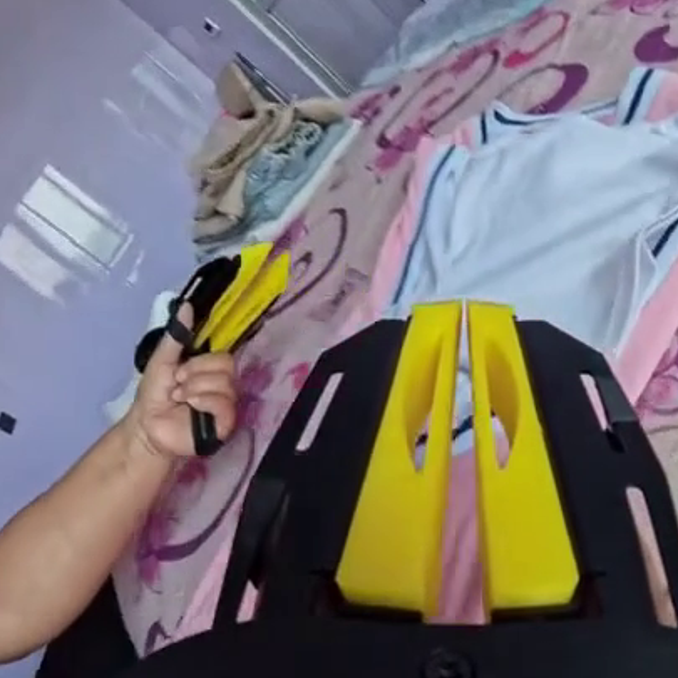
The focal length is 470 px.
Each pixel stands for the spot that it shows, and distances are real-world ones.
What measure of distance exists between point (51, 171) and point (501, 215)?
299.7cm

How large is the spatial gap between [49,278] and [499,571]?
3138 mm

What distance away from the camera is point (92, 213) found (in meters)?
2.65

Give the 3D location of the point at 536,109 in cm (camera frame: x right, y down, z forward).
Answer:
(19.3, -23.7, 41.7)

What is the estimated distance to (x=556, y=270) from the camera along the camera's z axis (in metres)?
0.27

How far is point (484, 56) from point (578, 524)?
0.77 meters

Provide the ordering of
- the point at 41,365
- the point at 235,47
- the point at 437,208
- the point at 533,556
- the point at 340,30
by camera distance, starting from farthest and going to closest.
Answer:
the point at 41,365, the point at 235,47, the point at 340,30, the point at 437,208, the point at 533,556

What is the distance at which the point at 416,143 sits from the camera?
62.2 cm

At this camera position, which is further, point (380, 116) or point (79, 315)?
point (79, 315)

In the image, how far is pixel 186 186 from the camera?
2.80 m

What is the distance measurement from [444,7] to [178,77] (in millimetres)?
2136

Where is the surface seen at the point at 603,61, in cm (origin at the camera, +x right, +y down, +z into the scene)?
(25.6, -28.7, 37.5)

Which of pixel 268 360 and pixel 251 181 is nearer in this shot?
pixel 268 360

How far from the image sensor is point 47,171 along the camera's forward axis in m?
2.50

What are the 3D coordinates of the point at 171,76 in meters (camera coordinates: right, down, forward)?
(-1.120, -1.580, 2.636)

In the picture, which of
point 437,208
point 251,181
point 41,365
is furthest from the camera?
point 41,365

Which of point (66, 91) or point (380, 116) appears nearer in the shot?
point (380, 116)

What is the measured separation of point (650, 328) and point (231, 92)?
108.56 inches

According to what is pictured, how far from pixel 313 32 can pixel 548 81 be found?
71.19 inches

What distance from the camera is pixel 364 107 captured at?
1.00 metres

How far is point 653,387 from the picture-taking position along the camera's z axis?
19.5 centimetres

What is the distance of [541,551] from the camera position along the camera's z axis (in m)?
0.06

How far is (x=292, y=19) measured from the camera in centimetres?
184.5
